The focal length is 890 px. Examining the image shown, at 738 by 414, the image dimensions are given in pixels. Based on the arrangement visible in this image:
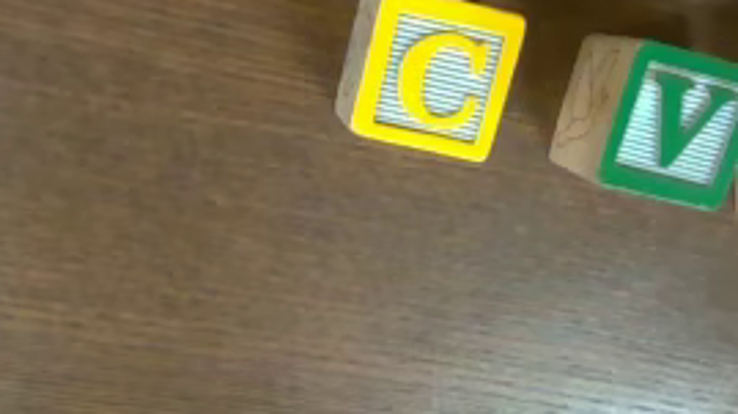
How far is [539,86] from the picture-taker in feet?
0.715

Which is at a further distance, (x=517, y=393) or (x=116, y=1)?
(x=517, y=393)

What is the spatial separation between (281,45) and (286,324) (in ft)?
0.223

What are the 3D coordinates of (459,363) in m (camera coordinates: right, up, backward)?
(0.023, -0.041, -0.231)

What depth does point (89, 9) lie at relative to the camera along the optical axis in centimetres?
20.0

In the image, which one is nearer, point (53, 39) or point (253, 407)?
point (53, 39)

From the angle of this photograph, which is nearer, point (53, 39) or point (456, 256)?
point (53, 39)

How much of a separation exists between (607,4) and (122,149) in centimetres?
11.7

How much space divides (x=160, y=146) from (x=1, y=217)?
0.137 ft

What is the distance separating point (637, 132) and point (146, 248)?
11.4 centimetres

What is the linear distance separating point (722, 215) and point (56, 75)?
0.166 metres

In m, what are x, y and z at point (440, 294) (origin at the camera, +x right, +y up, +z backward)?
(0.018, -0.023, -0.226)

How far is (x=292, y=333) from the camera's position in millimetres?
223

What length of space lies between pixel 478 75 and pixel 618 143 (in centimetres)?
3.3

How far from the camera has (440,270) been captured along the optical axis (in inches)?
8.85

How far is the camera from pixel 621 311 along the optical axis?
234mm

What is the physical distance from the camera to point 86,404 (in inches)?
8.65

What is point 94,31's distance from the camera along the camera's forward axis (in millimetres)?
201

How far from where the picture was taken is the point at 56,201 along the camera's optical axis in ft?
0.681

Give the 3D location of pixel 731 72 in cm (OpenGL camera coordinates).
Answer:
(7.4, 2.7, -19.1)

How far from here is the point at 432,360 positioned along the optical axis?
0.755 feet
